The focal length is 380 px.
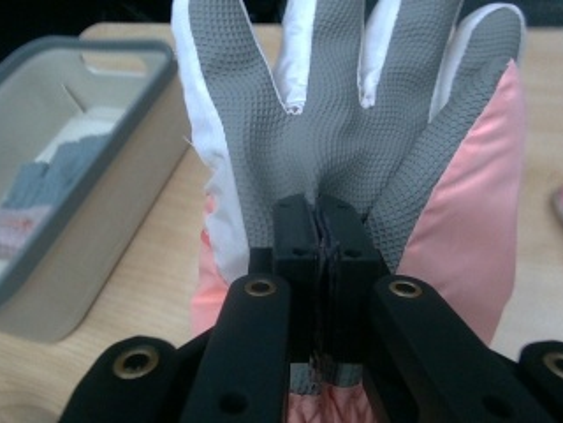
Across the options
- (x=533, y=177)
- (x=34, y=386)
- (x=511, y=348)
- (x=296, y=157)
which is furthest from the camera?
(x=533, y=177)

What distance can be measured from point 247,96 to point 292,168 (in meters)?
0.027

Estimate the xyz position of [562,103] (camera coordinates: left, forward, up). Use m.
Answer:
(-0.238, 0.328, 0.092)

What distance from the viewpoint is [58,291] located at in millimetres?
261

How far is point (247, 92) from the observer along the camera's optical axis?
120 millimetres

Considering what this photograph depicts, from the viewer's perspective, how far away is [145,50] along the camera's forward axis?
35.0 cm

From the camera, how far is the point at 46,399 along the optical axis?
26.4cm

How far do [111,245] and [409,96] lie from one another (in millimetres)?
258

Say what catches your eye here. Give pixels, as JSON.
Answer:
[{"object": "pink ski glove", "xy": [358, 115]}]

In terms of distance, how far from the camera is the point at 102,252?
0.968ft

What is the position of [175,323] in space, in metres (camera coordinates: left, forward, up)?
(0.078, 0.278, -0.082)

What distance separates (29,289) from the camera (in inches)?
9.35

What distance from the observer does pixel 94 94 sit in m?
0.427

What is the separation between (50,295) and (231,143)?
0.212m

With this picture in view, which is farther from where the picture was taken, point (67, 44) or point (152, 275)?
point (67, 44)

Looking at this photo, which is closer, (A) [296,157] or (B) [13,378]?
(A) [296,157]

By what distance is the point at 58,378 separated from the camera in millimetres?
271

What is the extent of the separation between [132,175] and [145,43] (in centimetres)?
13.0
